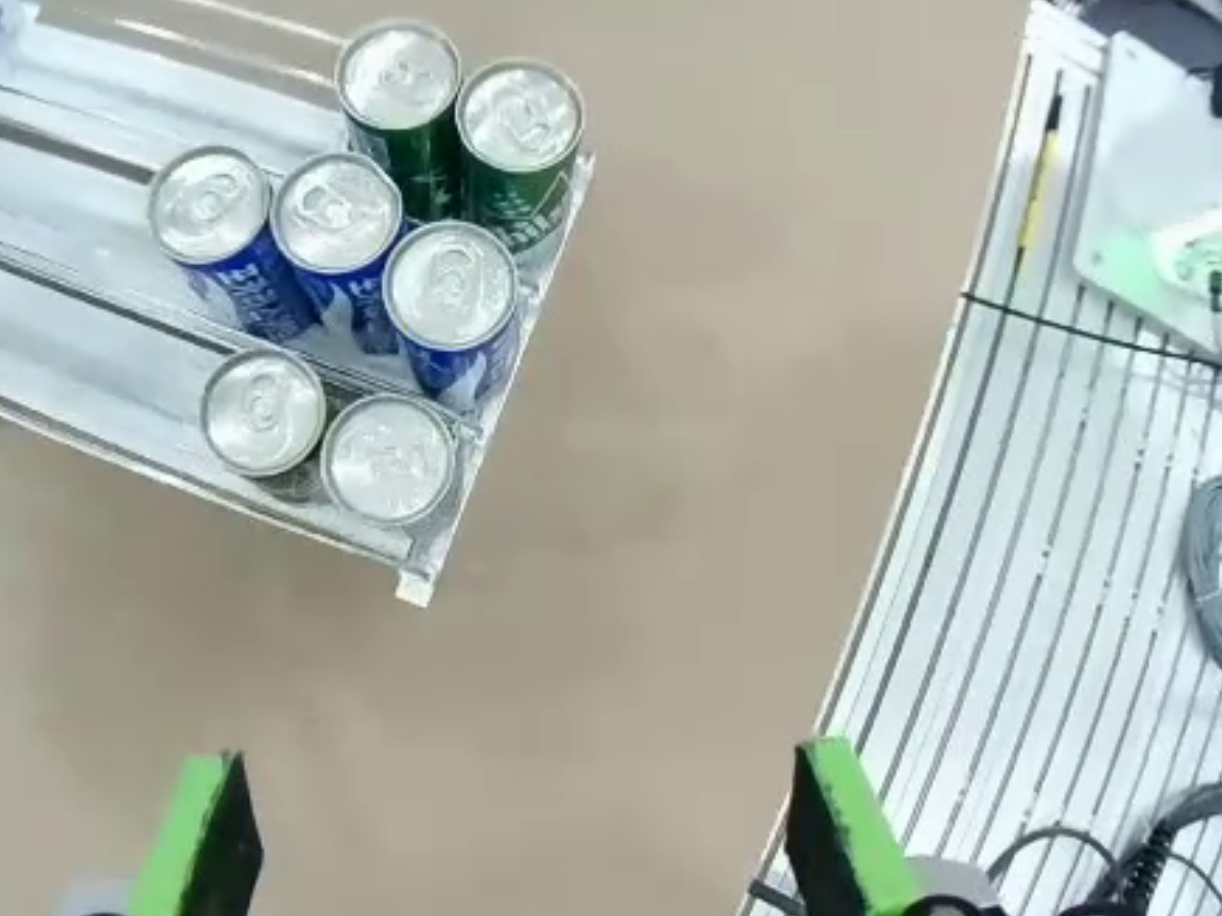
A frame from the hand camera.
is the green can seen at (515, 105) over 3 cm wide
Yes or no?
Yes.
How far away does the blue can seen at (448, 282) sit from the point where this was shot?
Its depth is about 38.1 cm.
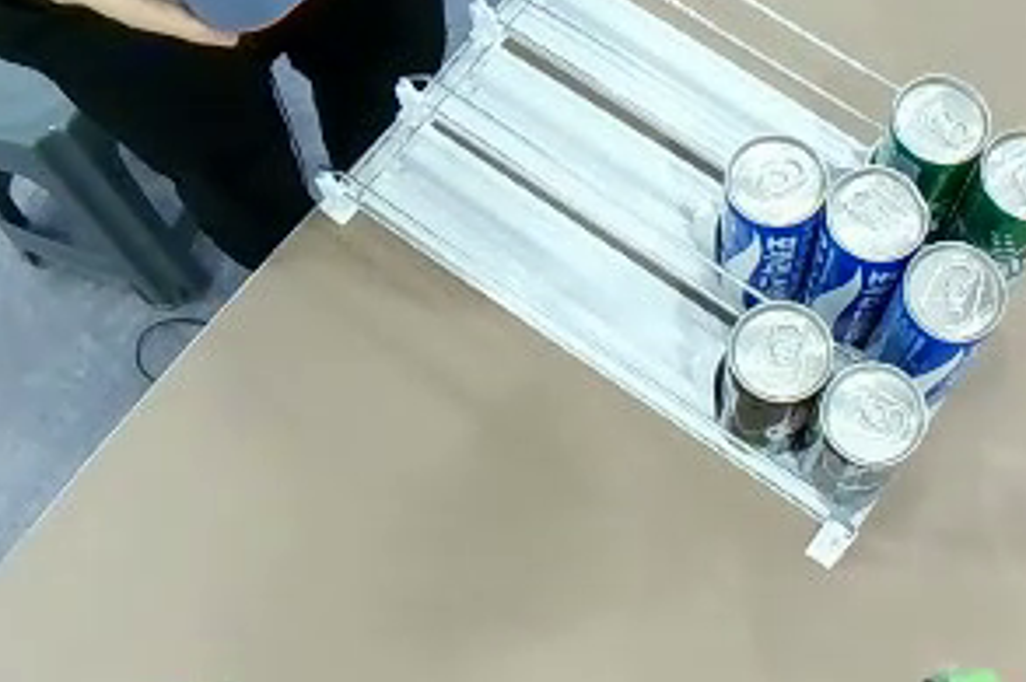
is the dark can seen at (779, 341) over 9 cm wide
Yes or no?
No.
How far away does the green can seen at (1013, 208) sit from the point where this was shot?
Its depth is about 60.1 cm.
